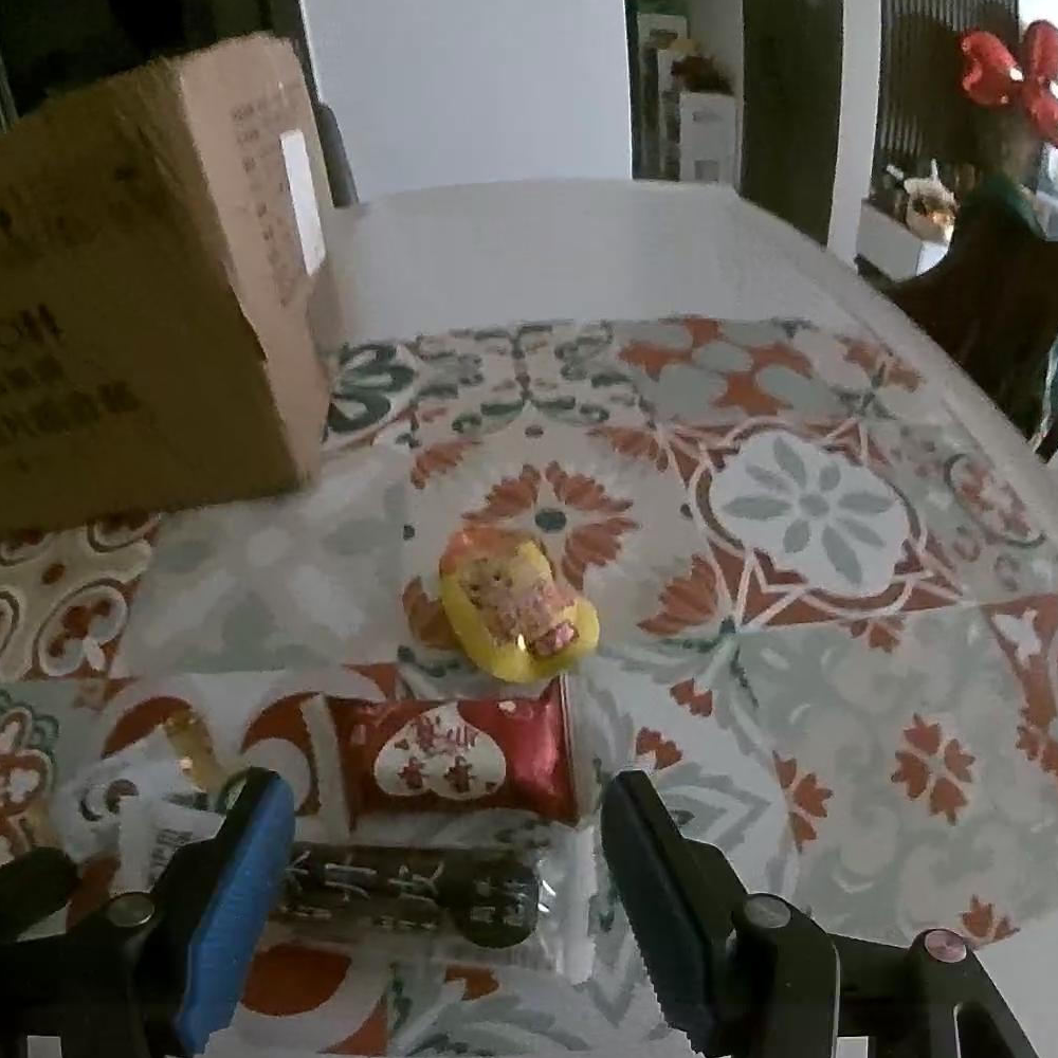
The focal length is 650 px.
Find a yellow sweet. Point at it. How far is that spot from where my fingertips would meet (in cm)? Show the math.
Where the fingertips would meet: pixel (454, 786), depth: about 12.9 cm
Yellow sweet: pixel (513, 609), depth: about 15.6 cm
Ahead = object depth - fingertip depth = 15.6 - 12.9 = 2.7 cm
Right of the fingertips: about 1.4 cm
Down from the fingertips: about -3.6 cm
Total distance = sqrt(ahead^2 + right^2 + down^2) = sqrt(2.7^2 + 1.4^2 + (-3.6)^2) = 4.7 cm
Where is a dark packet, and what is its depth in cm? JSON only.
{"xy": [407, 900], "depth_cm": 11.6}
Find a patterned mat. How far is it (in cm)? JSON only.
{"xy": [841, 514], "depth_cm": 18.7}
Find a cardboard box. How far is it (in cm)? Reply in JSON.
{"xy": [69, 324], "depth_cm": 15.8}
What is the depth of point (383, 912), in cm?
11.5
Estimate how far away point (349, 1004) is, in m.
0.115
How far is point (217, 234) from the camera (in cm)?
14.5
